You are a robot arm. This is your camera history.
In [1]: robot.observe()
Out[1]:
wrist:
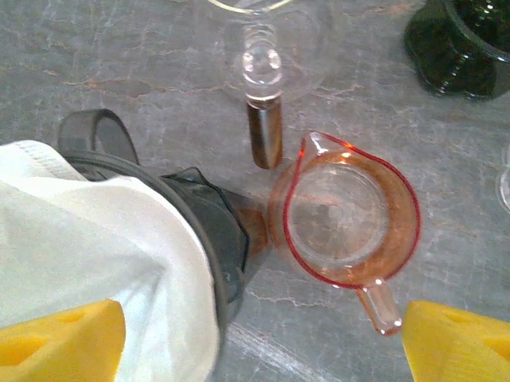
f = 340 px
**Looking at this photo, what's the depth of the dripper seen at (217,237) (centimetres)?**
about 17.4 cm

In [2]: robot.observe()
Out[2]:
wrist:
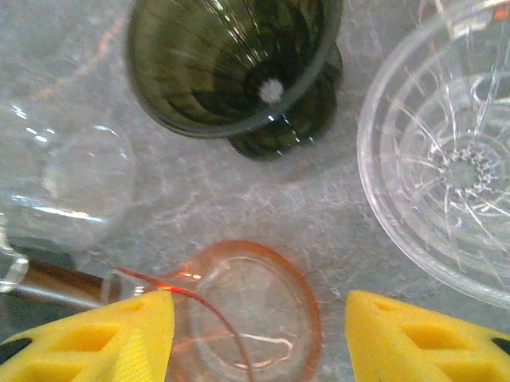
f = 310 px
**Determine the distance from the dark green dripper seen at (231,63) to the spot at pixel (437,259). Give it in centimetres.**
about 15.4 cm

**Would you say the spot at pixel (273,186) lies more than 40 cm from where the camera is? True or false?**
false

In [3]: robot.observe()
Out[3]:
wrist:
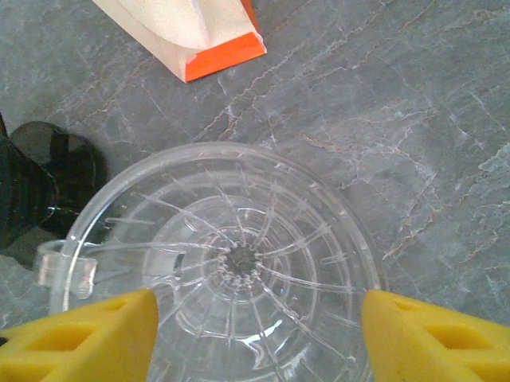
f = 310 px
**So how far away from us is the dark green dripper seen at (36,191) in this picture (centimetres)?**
about 16.6 cm

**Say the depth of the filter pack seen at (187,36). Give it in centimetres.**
about 17.2 cm

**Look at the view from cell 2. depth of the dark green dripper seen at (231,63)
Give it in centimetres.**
about 19.2 cm

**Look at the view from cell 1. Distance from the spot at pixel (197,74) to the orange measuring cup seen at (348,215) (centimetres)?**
about 17.4 cm

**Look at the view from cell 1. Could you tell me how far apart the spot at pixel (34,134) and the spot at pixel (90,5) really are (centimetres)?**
about 12.8 cm

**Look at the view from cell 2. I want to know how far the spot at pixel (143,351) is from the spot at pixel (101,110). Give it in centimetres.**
about 24.6 cm

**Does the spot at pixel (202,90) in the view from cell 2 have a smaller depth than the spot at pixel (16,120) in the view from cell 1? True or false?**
true

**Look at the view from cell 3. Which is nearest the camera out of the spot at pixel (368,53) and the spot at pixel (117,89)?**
the spot at pixel (368,53)

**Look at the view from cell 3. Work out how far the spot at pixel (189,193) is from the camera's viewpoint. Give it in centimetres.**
about 18.3 cm

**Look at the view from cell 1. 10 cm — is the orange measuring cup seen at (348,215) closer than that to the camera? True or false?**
false

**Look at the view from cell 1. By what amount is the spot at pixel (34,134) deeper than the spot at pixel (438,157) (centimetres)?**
about 4.6 cm

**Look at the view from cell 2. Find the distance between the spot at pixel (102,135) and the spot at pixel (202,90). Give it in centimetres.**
about 13.1 cm

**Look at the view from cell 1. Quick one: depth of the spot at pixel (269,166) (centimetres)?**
about 23.7 cm

